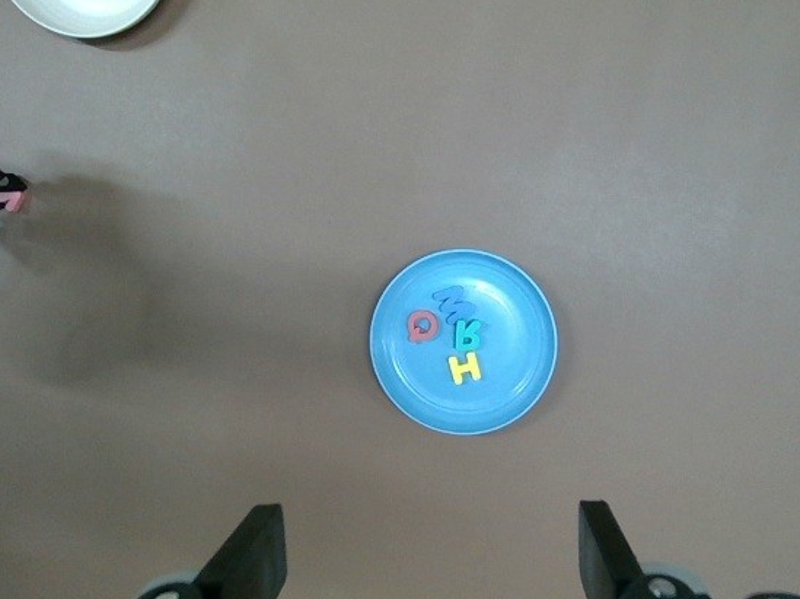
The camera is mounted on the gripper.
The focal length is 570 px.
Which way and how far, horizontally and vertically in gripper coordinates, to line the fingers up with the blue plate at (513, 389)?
6.2 cm to the right / 7.8 cm down
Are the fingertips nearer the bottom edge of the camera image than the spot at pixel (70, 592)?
no
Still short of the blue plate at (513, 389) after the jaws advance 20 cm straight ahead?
yes
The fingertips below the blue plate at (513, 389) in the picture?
yes
